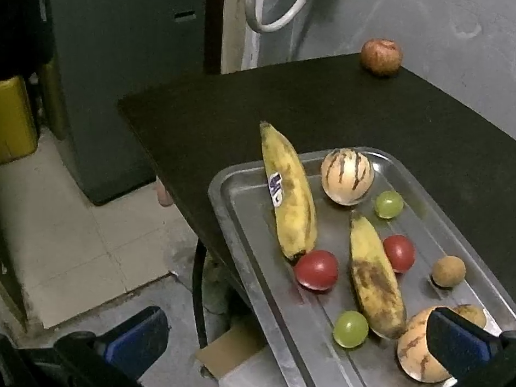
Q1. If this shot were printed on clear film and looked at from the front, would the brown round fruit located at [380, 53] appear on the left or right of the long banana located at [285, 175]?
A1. right

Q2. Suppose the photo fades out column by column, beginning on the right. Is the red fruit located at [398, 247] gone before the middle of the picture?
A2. yes

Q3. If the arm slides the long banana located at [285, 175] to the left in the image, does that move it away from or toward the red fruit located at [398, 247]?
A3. away from

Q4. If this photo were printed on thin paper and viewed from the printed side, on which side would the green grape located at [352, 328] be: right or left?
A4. right

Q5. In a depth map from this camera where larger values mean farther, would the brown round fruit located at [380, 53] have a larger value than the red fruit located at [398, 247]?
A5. yes

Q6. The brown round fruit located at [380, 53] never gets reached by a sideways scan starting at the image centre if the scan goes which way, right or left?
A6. left

